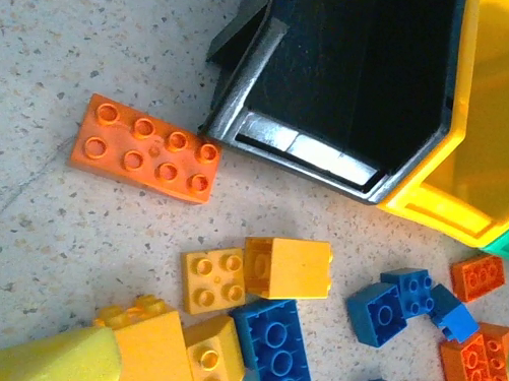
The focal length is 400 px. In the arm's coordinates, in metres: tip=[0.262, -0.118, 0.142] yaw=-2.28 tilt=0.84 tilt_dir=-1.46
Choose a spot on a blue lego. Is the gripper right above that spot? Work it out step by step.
Blue lego: at (276, 362)
Going straight down, the gripper lands at: (166, 297)
Error right in the image ≈ 0.064 m
Error up in the image ≈ -0.040 m
Image right, in the arm's axes = (cos(yaw), sin(yaw)) = (cos(-2.28), sin(-2.28)) = (-0.651, -0.759)
Image up, in the arm's axes = (-sin(yaw), cos(yaw)) = (0.759, -0.651)
Move = error right × image right + error up × image up = 0.064 × (-0.651, -0.759) + (-0.040) × (0.759, -0.651) = (-0.072, -0.023) m
Goal = tip + move = (0.262, -0.118) + (-0.072, -0.023) = (0.190, -0.141) m
Distance to move = √((-0.072)² + (-0.023)²) = 0.076 m
Lined up (within 0.02 m)? 0.076 ≥ 0.02, so no
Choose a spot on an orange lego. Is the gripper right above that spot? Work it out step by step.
Orange lego: at (145, 148)
Going straight down, the gripper lands at: (166, 297)
Error right in the image ≈ -0.013 m
Error up in the image ≈ 0.068 m
Image right, in the arm's axes = (cos(yaw), sin(yaw)) = (cos(-2.28), sin(-2.28)) = (-0.651, -0.759)
Image up, in the arm's axes = (-sin(yaw), cos(yaw)) = (0.759, -0.651)
Move = error right × image right + error up × image up = -0.013 × (-0.651, -0.759) + 0.068 × (0.759, -0.651) = (0.060, -0.034) m
Goal = tip + move = (0.262, -0.118) + (0.060, -0.034) = (0.322, -0.152) m
Distance to move = √(0.060² + (-0.034)²) = 0.069 m
Lined up (within 0.02 m)? 0.069 ≥ 0.02, so no
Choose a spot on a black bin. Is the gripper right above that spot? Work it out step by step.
Black bin: at (336, 52)
Going straight down, the gripper lands at: (166, 297)
Error right in the image ≈ 0.116 m
Error up in the image ≈ 0.159 m
Image right, in the arm's axes = (cos(yaw), sin(yaw)) = (cos(-2.28), sin(-2.28)) = (-0.651, -0.759)
Image up, in the arm's axes = (-sin(yaw), cos(yaw)) = (0.759, -0.651)
Move = error right × image right + error up × image up = 0.116 × (-0.651, -0.759) + 0.159 × (0.759, -0.651) = (0.045, -0.192) m
Goal = tip + move = (0.262, -0.118) + (0.045, -0.192) = (0.307, -0.310) m
Distance to move = √(0.045² + (-0.192)²) = 0.197 m
Lined up (within 0.02 m)? 0.197 ≥ 0.02, so no
